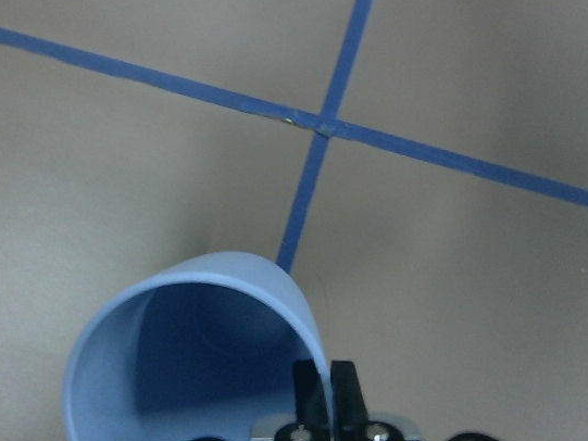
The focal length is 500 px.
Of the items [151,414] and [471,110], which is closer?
[151,414]

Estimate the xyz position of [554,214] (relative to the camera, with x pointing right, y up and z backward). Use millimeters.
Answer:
(157, 4, -306)

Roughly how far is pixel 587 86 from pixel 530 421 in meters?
0.206

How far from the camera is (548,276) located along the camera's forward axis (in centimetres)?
30.7

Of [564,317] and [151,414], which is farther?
[564,317]

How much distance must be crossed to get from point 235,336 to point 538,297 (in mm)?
183

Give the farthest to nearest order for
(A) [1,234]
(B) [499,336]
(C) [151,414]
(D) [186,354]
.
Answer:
(B) [499,336]
(A) [1,234]
(D) [186,354]
(C) [151,414]

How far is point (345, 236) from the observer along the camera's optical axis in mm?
296

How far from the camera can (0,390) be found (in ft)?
0.925

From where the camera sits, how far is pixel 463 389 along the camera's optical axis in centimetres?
30.4

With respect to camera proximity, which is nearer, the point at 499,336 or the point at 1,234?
the point at 1,234

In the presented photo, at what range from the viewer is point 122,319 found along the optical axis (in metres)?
0.179

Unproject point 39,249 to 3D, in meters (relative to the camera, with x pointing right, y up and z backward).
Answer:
(-0.143, -0.016, -0.282)

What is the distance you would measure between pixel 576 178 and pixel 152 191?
0.252 metres

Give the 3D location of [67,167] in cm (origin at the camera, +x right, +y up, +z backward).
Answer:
(-12.8, 3.0, -28.2)

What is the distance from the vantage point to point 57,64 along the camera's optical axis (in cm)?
28.0

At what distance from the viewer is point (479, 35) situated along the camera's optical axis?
0.299 m

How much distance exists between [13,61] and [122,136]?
0.073m

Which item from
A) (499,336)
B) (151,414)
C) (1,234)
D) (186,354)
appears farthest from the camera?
(499,336)

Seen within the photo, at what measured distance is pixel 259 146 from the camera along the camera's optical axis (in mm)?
290

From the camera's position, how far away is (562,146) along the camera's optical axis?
0.305m

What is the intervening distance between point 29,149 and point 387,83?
0.682 feet

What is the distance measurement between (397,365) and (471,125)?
0.149 meters
